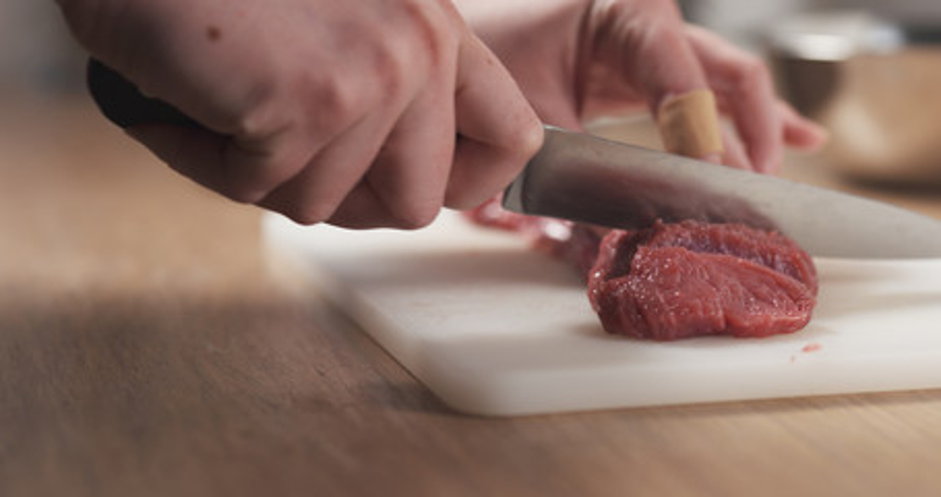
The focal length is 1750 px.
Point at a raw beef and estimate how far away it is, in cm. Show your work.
Pixel: (677, 276)
Edge pixels: (470, 214), (813, 301)
Apparent size = sqrt((813 - 470)^2 + (301 - 214)^2) = 354 px
Physical size: about 10.5 cm
Depth = focal length * physical size / apparent size = 1750 * 10.5 / 354 = 51.9 cm
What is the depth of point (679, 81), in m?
0.60
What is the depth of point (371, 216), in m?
0.50
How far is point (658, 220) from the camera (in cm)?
54.7
